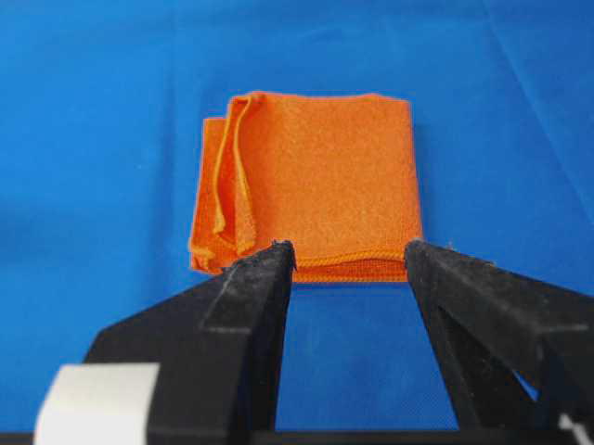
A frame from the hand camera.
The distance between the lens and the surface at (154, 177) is 423 mm.
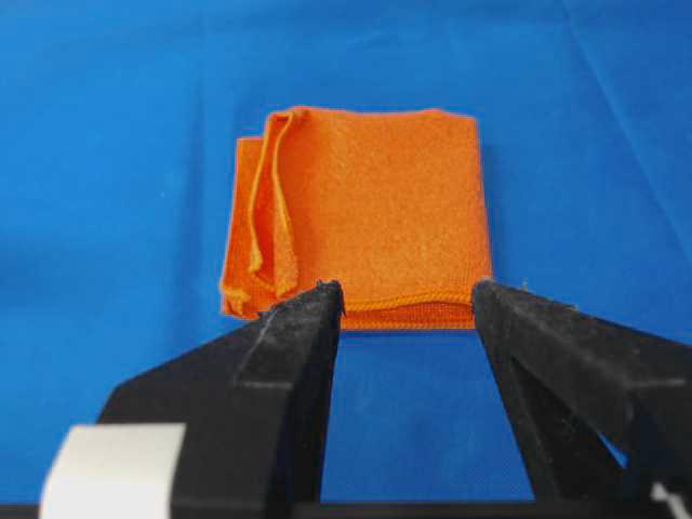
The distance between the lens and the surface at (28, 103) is 494 mm.
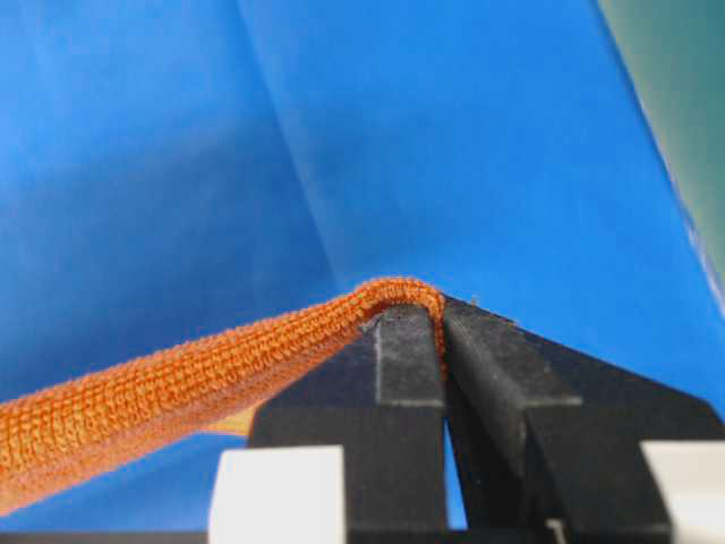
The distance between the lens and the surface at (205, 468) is 289 mm.
